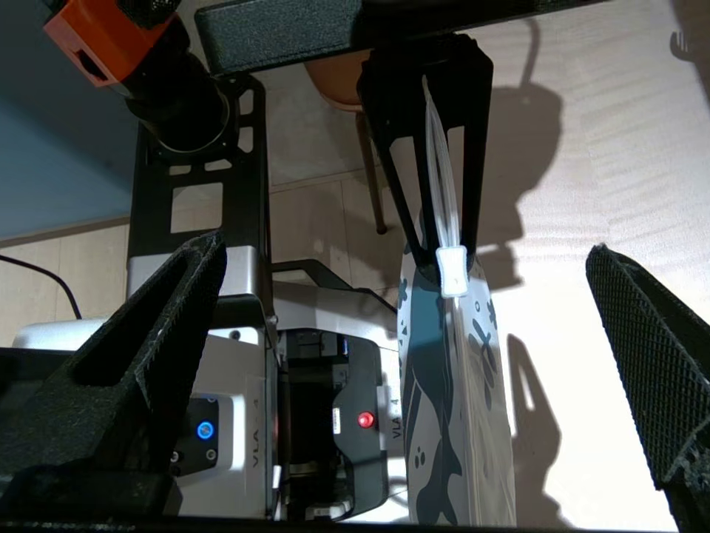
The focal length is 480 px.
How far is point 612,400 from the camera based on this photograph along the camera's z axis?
26.9 cm

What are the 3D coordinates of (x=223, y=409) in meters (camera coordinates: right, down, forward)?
(-0.122, 0.131, 0.439)

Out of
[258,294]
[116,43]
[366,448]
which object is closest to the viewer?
[116,43]

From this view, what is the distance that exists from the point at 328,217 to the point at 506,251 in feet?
3.275

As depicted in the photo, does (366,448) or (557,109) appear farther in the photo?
(366,448)

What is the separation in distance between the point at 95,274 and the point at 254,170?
1097 mm

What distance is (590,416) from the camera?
0.884ft

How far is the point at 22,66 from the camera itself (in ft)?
2.855

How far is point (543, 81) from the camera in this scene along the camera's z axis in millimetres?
336

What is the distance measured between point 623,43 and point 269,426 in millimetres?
450

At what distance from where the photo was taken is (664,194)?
0.295m

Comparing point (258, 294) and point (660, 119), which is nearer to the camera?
point (660, 119)

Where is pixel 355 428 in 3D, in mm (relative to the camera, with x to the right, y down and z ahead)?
(-1, 282, 825)

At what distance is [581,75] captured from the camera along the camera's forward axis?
33.0 cm

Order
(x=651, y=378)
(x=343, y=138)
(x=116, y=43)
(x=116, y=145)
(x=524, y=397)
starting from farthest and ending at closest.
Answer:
(x=343, y=138), (x=116, y=145), (x=116, y=43), (x=524, y=397), (x=651, y=378)

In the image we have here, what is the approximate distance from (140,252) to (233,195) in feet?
0.393

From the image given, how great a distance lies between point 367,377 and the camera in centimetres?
84.5

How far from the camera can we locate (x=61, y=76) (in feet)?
3.013

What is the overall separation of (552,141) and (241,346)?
31.1 cm

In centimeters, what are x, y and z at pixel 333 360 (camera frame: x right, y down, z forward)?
(-4.3, 17.8, 90.4)

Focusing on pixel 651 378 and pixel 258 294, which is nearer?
pixel 651 378

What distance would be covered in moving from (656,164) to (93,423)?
1.126ft

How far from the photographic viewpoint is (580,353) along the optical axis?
28.0cm
